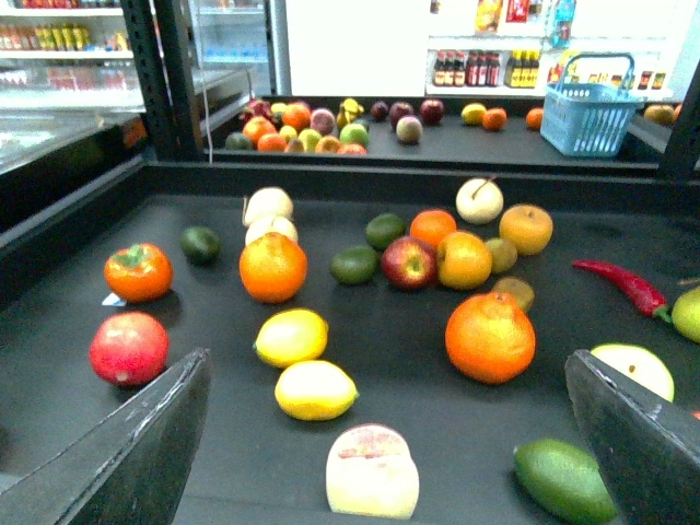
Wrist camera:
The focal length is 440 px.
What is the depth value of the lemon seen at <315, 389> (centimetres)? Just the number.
44.7
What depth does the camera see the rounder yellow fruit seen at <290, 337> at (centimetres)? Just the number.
51.3
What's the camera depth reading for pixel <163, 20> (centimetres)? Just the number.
94.2
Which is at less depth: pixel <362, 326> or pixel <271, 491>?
pixel <271, 491>
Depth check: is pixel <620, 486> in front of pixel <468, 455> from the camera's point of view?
Yes.
